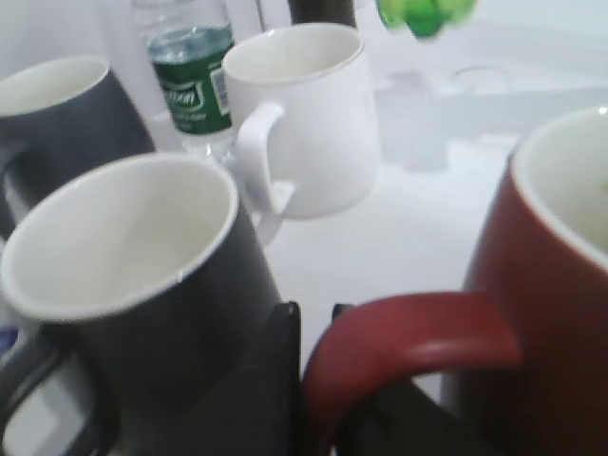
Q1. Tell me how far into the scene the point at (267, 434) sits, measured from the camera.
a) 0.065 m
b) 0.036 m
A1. a

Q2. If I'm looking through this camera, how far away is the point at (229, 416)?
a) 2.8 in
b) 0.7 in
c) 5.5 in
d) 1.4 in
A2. a

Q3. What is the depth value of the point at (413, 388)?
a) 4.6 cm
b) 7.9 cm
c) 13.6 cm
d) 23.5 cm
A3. b

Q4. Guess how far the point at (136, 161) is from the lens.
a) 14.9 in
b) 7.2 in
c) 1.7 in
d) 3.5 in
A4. b

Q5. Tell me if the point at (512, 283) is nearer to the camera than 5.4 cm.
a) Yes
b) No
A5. b

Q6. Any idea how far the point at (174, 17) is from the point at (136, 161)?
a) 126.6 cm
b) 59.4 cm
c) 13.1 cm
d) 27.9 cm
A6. c

